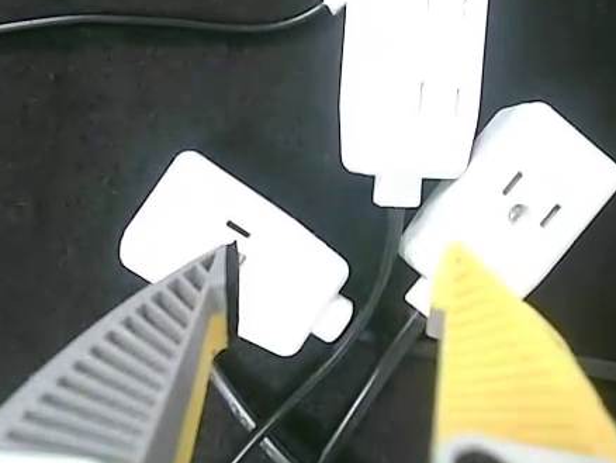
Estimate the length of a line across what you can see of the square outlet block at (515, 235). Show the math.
Actual size ~ 3.0 cm
Opposite edges: (452, 183), (553, 267)
Size in the image = sqrt((553 - 452)**2 + (267 - 183)**2) = 131 px
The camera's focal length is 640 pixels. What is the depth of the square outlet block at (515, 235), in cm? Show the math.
Distance = focal length * actual size / size in the image = 640 * 3.0 / 131 = 14.7 cm
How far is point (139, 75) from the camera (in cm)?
16.2
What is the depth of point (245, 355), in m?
0.163
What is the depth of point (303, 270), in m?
0.146
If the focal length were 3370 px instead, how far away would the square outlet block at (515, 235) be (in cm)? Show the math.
Distance = focal length * actual size / size in the image = 3370 * 3.0 / 131 = 77.2 cm
